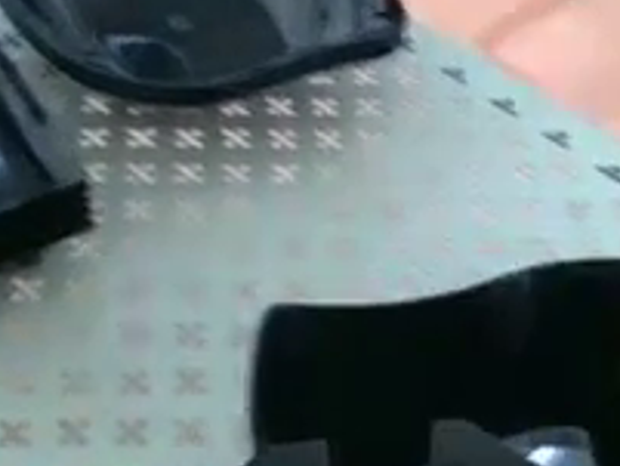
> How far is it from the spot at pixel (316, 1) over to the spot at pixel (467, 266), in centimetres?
Roughly 7.2 cm.
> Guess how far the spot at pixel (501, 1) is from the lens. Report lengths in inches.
Close to 20.3 in.
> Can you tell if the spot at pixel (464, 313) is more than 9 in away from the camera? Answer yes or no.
No
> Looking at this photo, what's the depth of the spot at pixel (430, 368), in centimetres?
Roughly 18.4 cm from the viewpoint.
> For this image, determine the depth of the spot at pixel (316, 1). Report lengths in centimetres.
23.9 cm.
